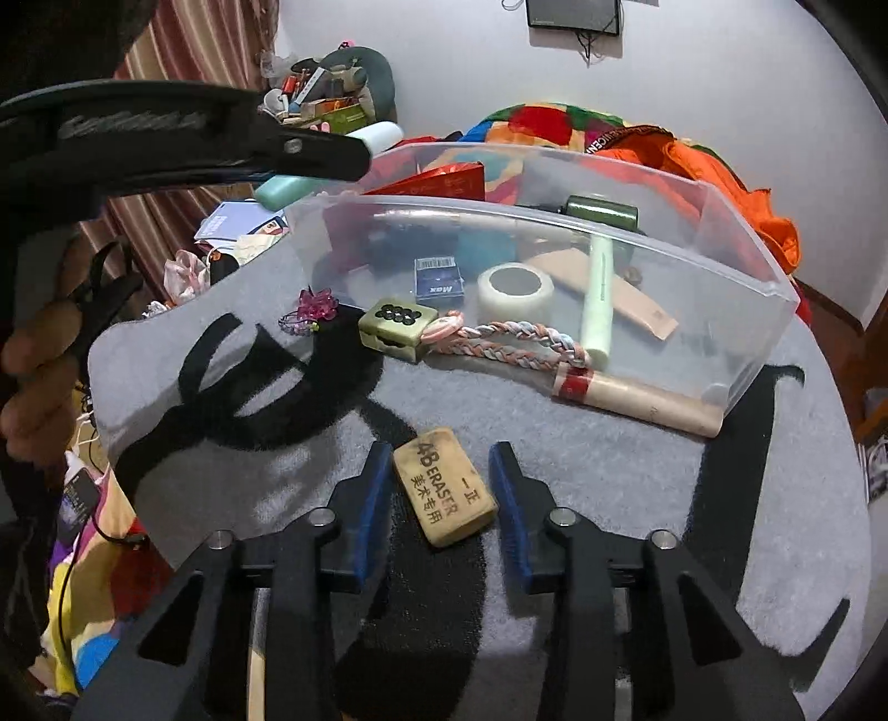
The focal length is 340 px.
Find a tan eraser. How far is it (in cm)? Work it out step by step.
Position in the image: (444, 490)
Edge pixels: (410, 502), (476, 469)
Apparent span = √((476 − 410)² + (502 − 469)²) = 74 px
Actual span ≈ 2.4 cm
Depth = focal length × actual span ÷ apparent span = 340 × 2.4 ÷ 74 = 11.0 cm
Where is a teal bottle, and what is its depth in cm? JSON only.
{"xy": [280, 188], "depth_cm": 10.6}
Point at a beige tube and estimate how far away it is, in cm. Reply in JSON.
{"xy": [638, 402], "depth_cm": 12.6}
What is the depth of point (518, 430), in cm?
13.3
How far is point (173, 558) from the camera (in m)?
0.091
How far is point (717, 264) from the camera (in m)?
0.083
